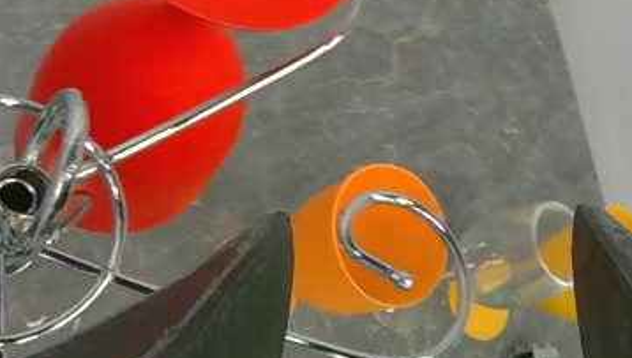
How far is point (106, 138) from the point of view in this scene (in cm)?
27.2

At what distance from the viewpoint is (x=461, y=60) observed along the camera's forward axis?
30.01 inches

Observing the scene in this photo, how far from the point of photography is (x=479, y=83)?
0.769 metres

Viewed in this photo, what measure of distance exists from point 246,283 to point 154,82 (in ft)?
0.533

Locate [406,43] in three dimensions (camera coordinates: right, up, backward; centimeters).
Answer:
(8.9, 13.1, -72.6)

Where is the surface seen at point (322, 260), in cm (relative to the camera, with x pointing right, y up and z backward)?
(0.5, -4.4, -43.0)

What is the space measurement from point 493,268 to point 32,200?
1.281 feet

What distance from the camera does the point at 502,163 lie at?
29.65 inches

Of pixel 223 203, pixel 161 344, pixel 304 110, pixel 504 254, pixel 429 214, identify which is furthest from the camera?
pixel 304 110

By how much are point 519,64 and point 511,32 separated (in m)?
0.038

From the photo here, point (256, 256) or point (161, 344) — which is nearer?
point (161, 344)

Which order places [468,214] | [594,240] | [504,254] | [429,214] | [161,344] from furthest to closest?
[468,214], [504,254], [429,214], [594,240], [161,344]

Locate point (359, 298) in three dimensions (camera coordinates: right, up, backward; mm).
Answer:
(25, -65, -424)

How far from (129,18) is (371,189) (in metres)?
0.216

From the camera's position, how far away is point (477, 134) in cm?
74.4

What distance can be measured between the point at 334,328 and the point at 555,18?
52.2cm

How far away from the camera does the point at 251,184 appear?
1.946 feet

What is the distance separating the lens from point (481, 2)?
2.652ft

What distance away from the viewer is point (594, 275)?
12.1 centimetres

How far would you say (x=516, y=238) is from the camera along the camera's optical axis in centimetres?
49.1

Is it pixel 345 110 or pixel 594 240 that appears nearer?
pixel 594 240

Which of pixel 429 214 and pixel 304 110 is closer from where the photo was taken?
pixel 429 214

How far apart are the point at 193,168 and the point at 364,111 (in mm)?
380
